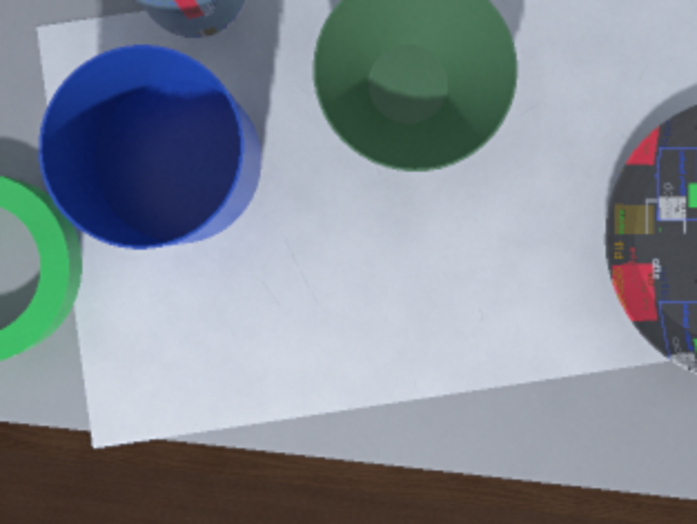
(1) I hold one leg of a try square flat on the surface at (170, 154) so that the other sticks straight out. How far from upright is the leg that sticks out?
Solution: about 0 deg
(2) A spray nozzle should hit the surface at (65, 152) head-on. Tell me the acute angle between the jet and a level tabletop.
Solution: about 0 deg
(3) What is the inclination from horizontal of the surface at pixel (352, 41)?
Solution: about 56 deg
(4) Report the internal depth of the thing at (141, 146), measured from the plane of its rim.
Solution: about 9 cm
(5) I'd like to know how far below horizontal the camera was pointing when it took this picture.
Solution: about 87 deg
